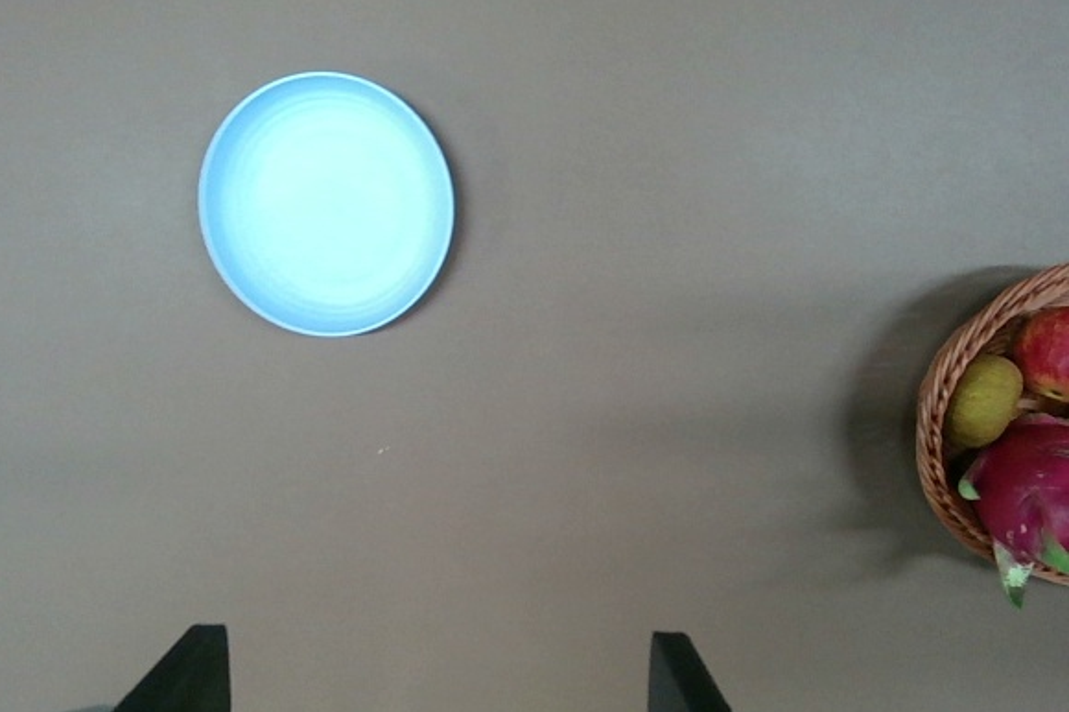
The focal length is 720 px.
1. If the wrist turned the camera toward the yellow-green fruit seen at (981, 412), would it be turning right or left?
right
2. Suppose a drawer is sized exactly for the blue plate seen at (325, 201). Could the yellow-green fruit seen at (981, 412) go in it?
yes
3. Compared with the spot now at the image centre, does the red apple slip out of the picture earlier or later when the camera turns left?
earlier
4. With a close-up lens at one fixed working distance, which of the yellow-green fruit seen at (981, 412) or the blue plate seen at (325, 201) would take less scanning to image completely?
the yellow-green fruit
